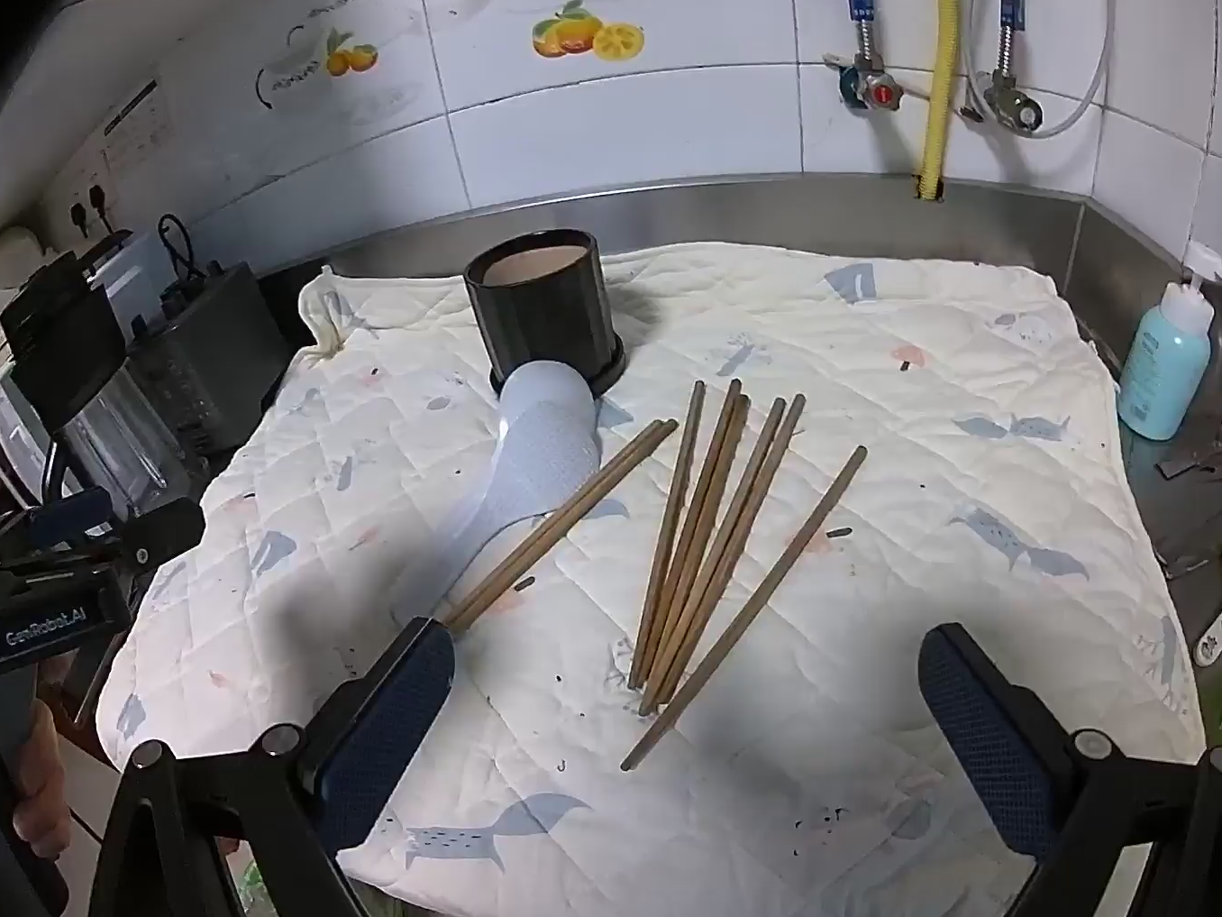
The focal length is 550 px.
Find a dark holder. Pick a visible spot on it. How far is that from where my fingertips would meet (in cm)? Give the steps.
Where the fingertips would meet: at (687, 609), depth ~ 12.9 cm
Dark holder: at (537, 288), depth ~ 35.1 cm
Forward = object depth - fingertip depth = 35.1 - 12.9 = 22.2 cm
Right of the fingertips ~ -9.9 cm
Down from the fingertips ~ -14.9 cm
Straight-line distance = sqrt(forward**2 + right**2 + down**2) = sqrt(22.2**2 + (-9.9)**2 + (-14.9)**2) = 28.5 cm
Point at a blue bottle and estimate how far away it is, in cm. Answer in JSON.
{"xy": [1153, 370], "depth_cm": 30.4}
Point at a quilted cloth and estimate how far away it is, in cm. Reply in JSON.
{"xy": [803, 838], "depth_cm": 18.5}
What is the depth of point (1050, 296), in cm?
43.3
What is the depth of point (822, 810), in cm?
19.4
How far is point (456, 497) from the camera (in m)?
0.36
